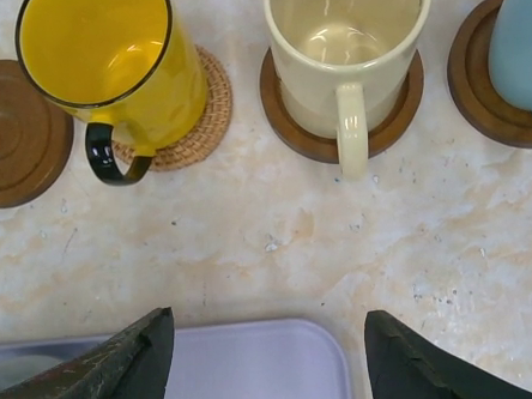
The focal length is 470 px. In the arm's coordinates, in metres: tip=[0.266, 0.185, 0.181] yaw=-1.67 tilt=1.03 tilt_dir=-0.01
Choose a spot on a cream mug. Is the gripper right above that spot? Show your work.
Cream mug: at (344, 24)
Going straight down, the gripper lands at: (306, 328)
Offset right in the picture ≈ 0.027 m
Offset up in the picture ≈ 0.195 m
Picture right, in the arm's axes = (cos(yaw), sin(yaw)) = (cos(-1.67), sin(-1.67)) = (-0.099, -0.995)
Picture up, in the arm's axes = (-sin(yaw), cos(yaw)) = (0.995, -0.099)
Move = offset right × picture right + offset up × picture up = 0.027 × (-0.099, -0.995) + 0.195 × (0.995, -0.099) = (0.191, -0.046) m
Goal = tip + move = (0.266, 0.185) + (0.191, -0.046) = (0.457, 0.139) m
Distance to move = √(0.191² + (-0.046)²) = 0.196 m
Lined up (within 0.02 m)? 0.196 ≥ 0.02, so no
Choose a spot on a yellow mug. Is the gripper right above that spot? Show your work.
Yellow mug: at (104, 46)
Going straight down, the gripper lands at: (306, 328)
Offset right in the picture ≈ -0.131 m
Offset up in the picture ≈ 0.184 m
Picture right, in the arm's axes = (cos(yaw), sin(yaw)) = (cos(-1.67), sin(-1.67)) = (-0.099, -0.995)
Picture up, in the arm's axes = (-sin(yaw), cos(yaw)) = (0.995, -0.099)
Move = offset right × picture right + offset up × picture up = -0.131 × (-0.099, -0.995) + 0.184 × (0.995, -0.099) = (0.196, 0.112) m
Goal = tip + move = (0.266, 0.185) + (0.196, 0.112) = (0.462, 0.297) m
Distance to move = √(0.196² + 0.112²) = 0.226 m
Lined up (within 0.02 m)? 0.226 ≥ 0.02, so no
